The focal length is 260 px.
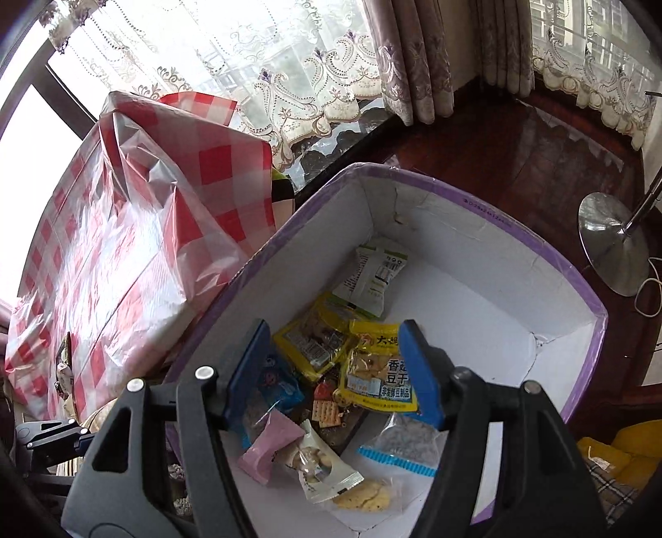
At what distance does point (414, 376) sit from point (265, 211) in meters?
0.42

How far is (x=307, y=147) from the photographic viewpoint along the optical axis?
3.300 feet

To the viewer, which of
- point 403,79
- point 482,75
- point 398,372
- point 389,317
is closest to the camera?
point 398,372

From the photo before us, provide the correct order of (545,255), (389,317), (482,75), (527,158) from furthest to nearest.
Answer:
1. (482,75)
2. (527,158)
3. (389,317)
4. (545,255)

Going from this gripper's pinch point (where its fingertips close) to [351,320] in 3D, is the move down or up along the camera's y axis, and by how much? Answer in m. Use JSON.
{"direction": "down", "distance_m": 0.027}

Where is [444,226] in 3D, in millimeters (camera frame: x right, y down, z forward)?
(95, -27, 205)

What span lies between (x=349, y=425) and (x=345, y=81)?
1014 millimetres

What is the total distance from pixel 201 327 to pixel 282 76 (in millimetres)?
874

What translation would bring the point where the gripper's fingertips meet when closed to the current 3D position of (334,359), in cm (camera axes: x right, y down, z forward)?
(-0.2, 6.2, 10.4)

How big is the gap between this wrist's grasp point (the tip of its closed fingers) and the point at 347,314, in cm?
13.1

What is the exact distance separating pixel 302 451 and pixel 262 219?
14.94 inches

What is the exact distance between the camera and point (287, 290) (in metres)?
0.25

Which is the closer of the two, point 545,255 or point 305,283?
point 545,255

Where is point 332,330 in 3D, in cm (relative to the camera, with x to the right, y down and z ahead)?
(-0.2, 7.3, 25.1)

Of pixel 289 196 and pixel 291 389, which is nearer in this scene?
pixel 291 389

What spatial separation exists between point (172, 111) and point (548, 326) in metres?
0.51

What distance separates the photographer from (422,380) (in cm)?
7.9

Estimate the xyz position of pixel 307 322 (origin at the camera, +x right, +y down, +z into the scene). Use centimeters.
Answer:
(-3.0, 6.9, 26.7)

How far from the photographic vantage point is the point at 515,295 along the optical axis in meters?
0.19

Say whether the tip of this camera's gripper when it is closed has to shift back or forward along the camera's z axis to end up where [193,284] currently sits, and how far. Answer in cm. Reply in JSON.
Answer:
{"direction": "forward", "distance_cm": 4.7}

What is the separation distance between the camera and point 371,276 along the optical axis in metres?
0.26

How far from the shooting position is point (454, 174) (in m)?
0.89

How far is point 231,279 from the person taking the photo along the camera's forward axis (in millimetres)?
205

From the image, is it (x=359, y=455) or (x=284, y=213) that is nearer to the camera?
(x=359, y=455)

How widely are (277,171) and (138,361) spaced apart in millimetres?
415

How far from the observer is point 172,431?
15.9cm

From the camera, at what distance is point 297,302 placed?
268mm
